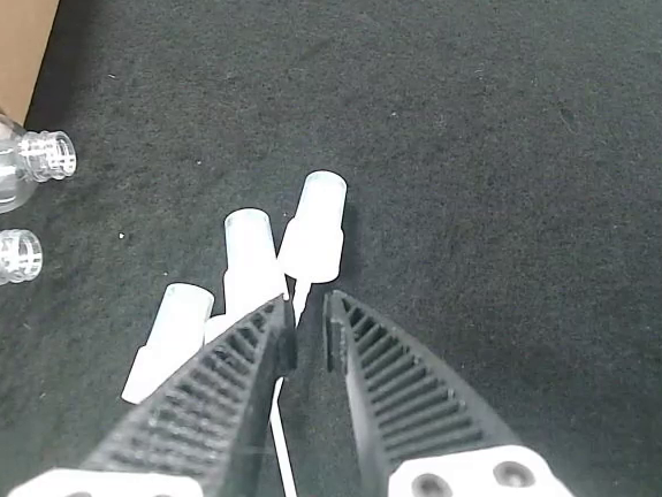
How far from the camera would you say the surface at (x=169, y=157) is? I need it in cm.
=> 23.7 cm.
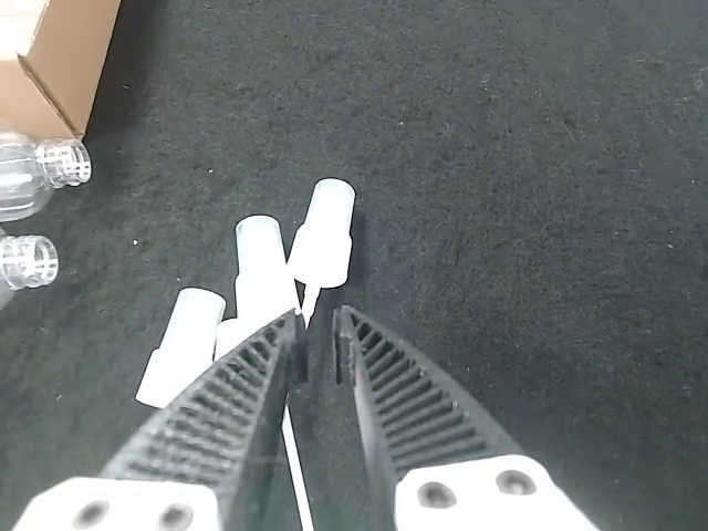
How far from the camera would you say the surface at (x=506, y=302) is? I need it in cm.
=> 20.1 cm.
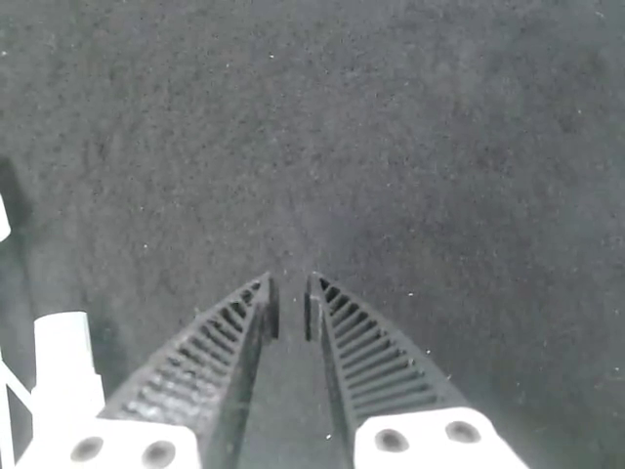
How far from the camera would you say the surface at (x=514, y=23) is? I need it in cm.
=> 20.3 cm.
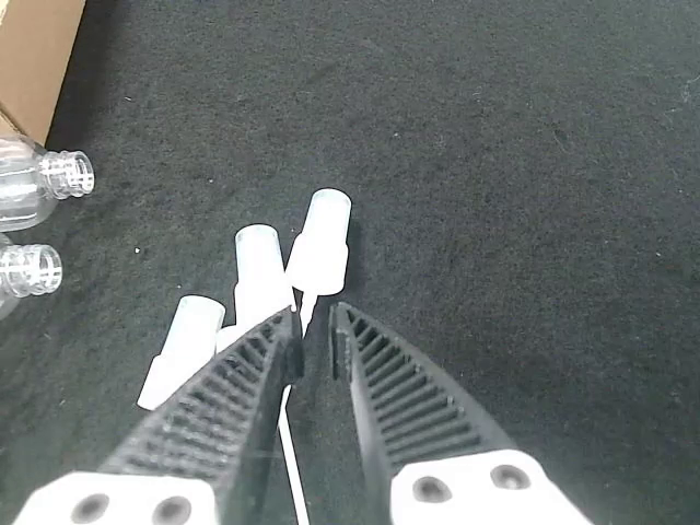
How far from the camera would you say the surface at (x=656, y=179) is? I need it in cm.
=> 23.1 cm.
